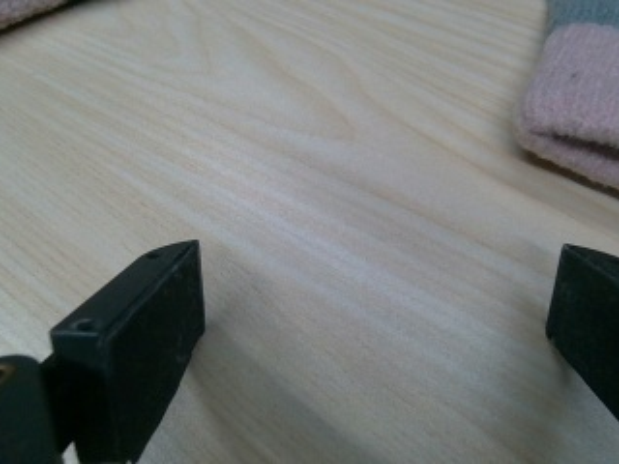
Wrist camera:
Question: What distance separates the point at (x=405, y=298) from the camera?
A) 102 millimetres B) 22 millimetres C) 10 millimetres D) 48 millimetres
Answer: A) 102 millimetres

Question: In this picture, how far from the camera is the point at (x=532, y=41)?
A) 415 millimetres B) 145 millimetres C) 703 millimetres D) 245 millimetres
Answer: B) 145 millimetres

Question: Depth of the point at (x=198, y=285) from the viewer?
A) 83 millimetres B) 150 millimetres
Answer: A) 83 millimetres

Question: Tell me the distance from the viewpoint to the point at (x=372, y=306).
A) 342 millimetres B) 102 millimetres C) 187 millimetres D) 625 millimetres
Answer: B) 102 millimetres

